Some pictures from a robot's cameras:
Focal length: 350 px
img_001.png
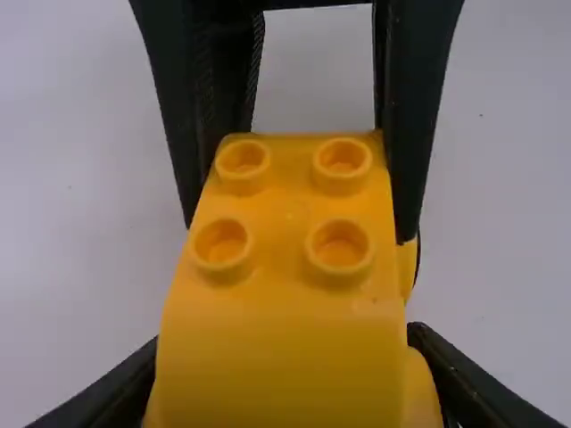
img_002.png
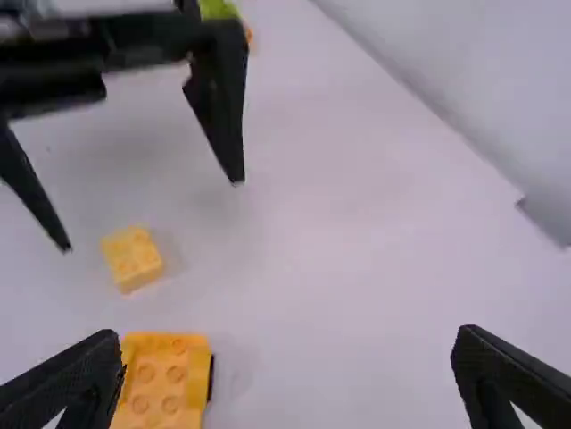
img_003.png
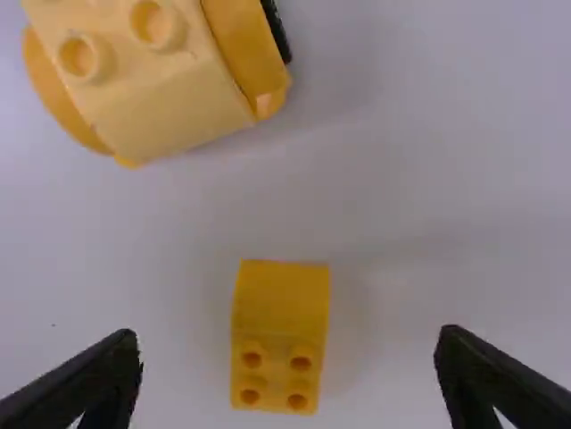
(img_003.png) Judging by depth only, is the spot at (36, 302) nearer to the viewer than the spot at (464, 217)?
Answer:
no
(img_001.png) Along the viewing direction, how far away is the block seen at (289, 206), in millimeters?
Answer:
60
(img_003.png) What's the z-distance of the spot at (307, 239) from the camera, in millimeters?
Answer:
122
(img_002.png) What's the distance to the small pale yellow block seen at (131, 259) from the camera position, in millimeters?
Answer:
239
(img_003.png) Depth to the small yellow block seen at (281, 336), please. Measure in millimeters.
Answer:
107
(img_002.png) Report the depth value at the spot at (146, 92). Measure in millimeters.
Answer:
372
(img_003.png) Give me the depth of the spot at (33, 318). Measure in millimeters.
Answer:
142
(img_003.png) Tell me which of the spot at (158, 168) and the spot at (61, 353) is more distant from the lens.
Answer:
spot at (61, 353)
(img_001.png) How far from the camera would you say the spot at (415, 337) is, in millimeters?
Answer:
76
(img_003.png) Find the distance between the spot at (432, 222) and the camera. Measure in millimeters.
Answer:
117
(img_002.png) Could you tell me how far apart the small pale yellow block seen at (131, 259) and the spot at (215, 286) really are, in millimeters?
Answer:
62
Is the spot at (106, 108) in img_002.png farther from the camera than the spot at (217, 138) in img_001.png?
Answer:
yes
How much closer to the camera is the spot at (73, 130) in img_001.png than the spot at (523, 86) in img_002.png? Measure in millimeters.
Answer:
226
